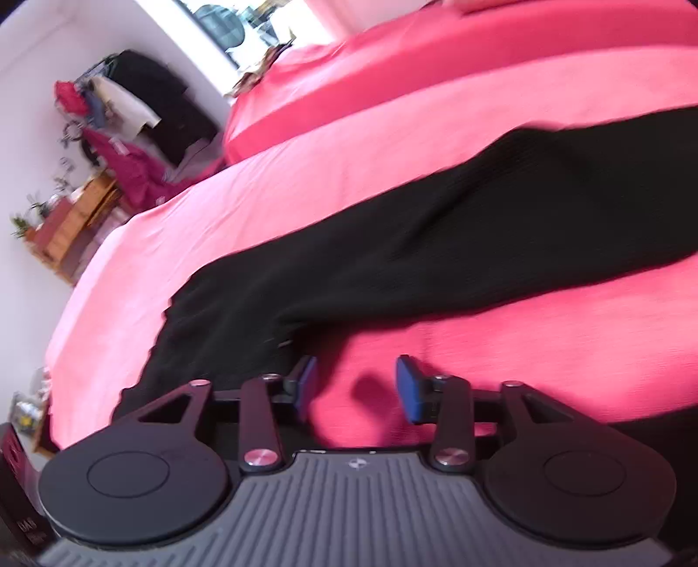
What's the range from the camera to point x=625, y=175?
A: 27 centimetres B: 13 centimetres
B: 13 centimetres
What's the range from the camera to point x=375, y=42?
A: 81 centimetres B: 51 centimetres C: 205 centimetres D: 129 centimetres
A: 81 centimetres
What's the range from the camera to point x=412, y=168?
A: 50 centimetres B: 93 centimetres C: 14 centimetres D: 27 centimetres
D: 27 centimetres
